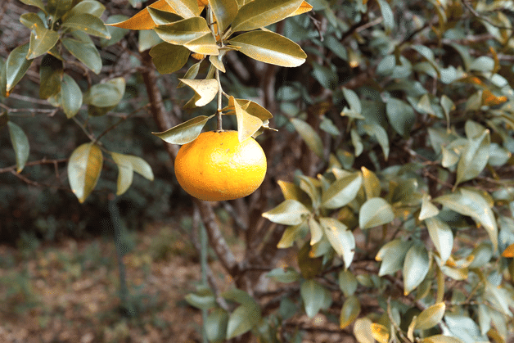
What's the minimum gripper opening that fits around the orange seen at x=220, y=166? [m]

0.066

